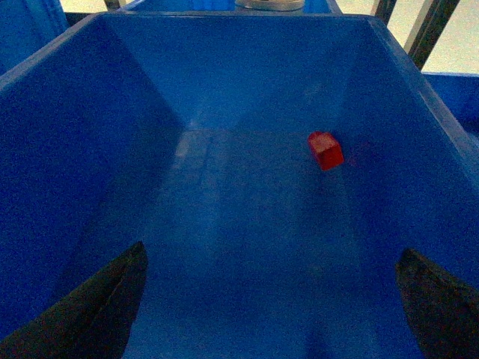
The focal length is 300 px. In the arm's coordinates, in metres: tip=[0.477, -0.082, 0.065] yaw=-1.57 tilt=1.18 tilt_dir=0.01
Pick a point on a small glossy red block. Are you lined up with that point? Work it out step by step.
Small glossy red block: at (325, 149)
Where the gripper would land if lowered straight down: (257, 349)
Offset right in the image: about 0.093 m
Offset up in the image: about 0.240 m
Image right, in the arm's axes = (cos(yaw), sin(yaw)) = (cos(-1.57), sin(-1.57)) = (0.001, -1.000)
Image up, in the arm's axes = (-sin(yaw), cos(yaw)) = (1.000, 0.001)
Move = offset right * image right + offset up * image up = 0.093 * (0.001, -1.000) + 0.240 * (1.000, 0.001) = (0.240, -0.093) m
Goal = tip + move = (0.477, -0.082) + (0.240, -0.093) = (0.717, -0.175) m
Distance to move = sqrt(0.240^2 + (-0.093)^2) = 0.257 m
Lined up (within 0.02 m)? 0.257 >= 0.02, so no
